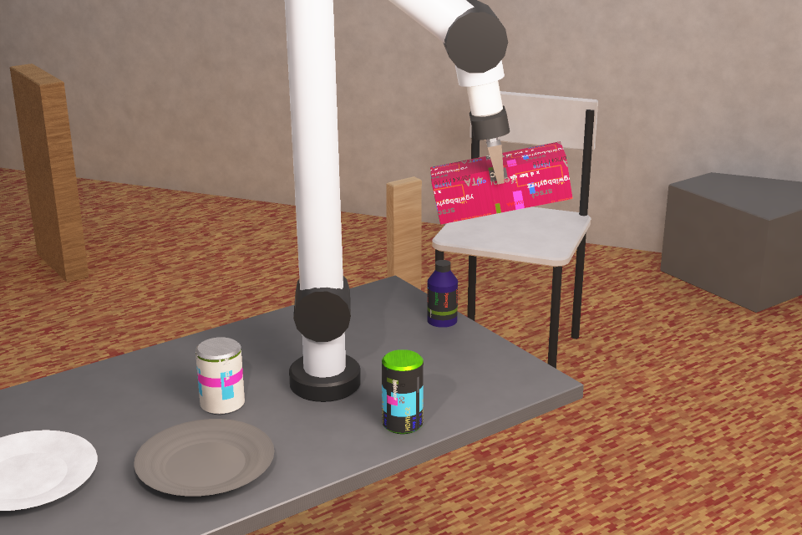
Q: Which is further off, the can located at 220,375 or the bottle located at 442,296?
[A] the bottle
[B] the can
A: [A] the bottle
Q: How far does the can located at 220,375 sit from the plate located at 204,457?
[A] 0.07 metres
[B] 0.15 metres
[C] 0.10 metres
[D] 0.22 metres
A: [B] 0.15 metres
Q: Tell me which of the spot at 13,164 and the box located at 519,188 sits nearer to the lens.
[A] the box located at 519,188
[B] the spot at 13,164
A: [A] the box located at 519,188
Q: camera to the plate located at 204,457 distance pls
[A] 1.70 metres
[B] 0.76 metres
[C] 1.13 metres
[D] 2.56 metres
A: [A] 1.70 metres
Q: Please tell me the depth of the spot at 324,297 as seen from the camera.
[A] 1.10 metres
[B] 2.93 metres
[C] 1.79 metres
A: [C] 1.79 metres
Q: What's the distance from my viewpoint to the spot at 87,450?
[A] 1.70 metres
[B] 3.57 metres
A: [A] 1.70 metres
